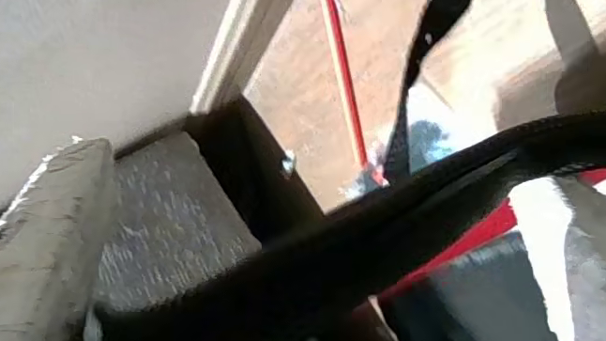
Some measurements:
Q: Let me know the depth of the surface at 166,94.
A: It's 27.1 inches away.
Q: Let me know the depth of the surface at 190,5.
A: It's 20.7 inches away.
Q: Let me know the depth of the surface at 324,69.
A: It's 25.4 inches away.
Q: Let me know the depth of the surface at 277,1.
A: It's 23.6 inches away.
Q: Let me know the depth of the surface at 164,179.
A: It's 30.4 inches away.
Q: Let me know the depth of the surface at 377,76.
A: It's 22.6 inches away.
